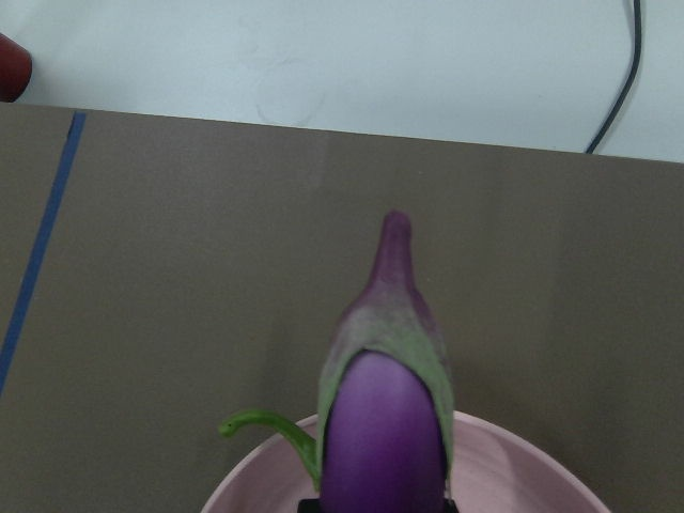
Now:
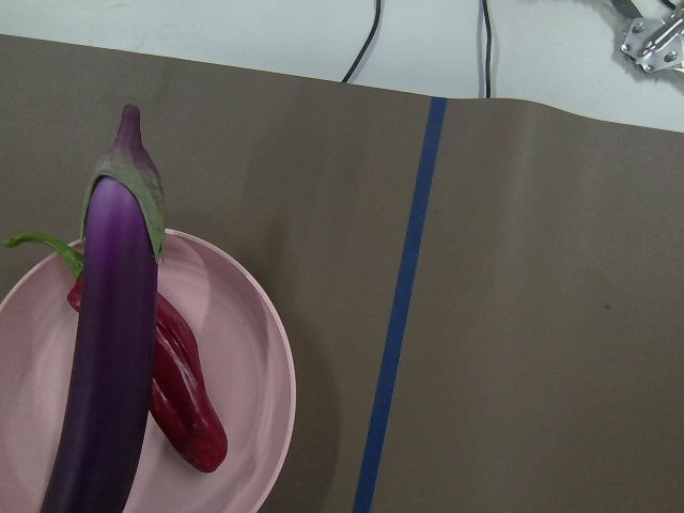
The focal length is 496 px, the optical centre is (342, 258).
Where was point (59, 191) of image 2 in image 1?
[262, 324]
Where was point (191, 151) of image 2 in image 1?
[444, 271]
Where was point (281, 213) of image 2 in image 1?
[594, 369]
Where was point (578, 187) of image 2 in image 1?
out of view
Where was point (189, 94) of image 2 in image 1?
[434, 190]
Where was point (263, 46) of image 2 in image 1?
[476, 101]
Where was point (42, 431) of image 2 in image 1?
out of view
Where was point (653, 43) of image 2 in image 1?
out of view
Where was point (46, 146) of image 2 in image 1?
[243, 263]
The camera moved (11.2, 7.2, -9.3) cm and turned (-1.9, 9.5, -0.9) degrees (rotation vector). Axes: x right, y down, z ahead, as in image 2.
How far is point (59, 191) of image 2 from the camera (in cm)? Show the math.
Same point in image 1: (262, 324)
Lens distortion: small
Corrected for the turn = (262, 324) rotated by (1.9, -9.5, 0.9) degrees = (174, 308)
Disparity in y = 308 − 191 = 117 px
Pixels from centre = 308 − 258 = 50 px
Depth = (focal length × move down − pixels from centre × move ahead) / disparity = (496 × 7.2 − 50 × (-9.3)) / 117 = (3571.2 − (-465)) / 117 = 4036.2 / 117 = 34.5 cm
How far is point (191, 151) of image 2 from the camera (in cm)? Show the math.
Same point in image 1: (444, 271)
Lens distortion: small
Corrected for the turn = (444, 271) rotated by (1.9, -9.5, 0.9) degrees = (360, 255)
Disparity in x = 360 − 191 = 169 px
Pixels from centre = 360 − 342 = 18 px
Depth = (focal length × move right − pixels from centre × move ahead) / disparity = (496 × 11.2 − 18 × (-9.3)) / 169 = (5555.2 − (-167.4)) / 169 = 5722.6 / 169 = 33.9 cm
